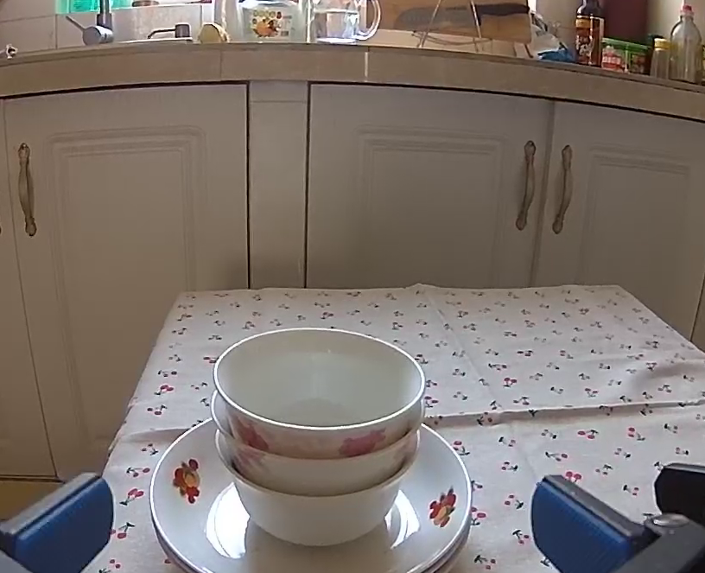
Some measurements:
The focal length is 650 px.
Prompt: So how far away from us is the spot at pixel (611, 394) in this picture (cm)?
Response: 53.7

Prompt: Quick one: depth of the spot at pixel (631, 17) (cm)?
Response: 130.8

Prompt: Along the viewing direction, how far away is the spot at pixel (640, 172) (cm)?
Response: 102.6

Prompt: Which one is closer up, the spot at pixel (50, 54) or the spot at pixel (83, 251)?
Response: spot at pixel (50, 54)

Prompt: So which is further, the spot at pixel (59, 174) or the spot at pixel (257, 375)?
Response: spot at pixel (59, 174)

Prompt: I'm wondering how far the spot at pixel (83, 251) is from the spot at pixel (50, 54). (Unit: cm)
Response: 31.2

